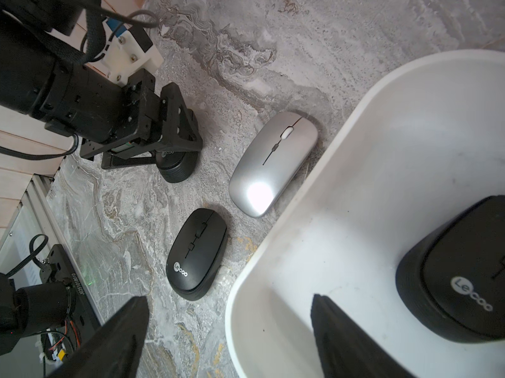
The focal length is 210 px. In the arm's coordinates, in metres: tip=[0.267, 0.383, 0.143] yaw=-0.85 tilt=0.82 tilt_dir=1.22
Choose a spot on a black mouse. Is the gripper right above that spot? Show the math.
Black mouse: at (200, 243)
Where the gripper would land: (292, 272)
Offset right in the image ≈ -0.090 m
Offset up in the image ≈ 0.025 m
Image right, in the arm's axes = (cos(yaw), sin(yaw)) = (cos(-0.85), sin(-0.85)) = (0.660, -0.751)
Image up, in the arm's axes = (-sin(yaw), cos(yaw)) = (0.751, 0.660)
Move = offset right · image right + offset up · image up = -0.090 · (0.660, -0.751) + 0.025 · (0.751, 0.660) = (-0.041, 0.084) m
Goal = tip + move = (0.267, 0.383) + (-0.041, 0.084) = (0.226, 0.467) m
Distance to move = √((-0.041)² + 0.084²) = 0.093 m
Lined up (within 0.02 m)? 0.093 ≥ 0.02, so no
